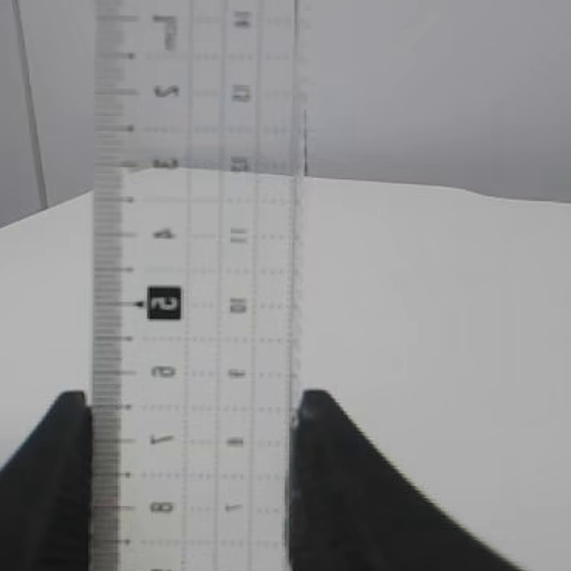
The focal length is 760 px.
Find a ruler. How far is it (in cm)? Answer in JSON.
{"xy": [195, 392], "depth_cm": 11.6}
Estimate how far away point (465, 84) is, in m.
0.821
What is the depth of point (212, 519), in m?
0.116
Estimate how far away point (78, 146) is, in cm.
113.4
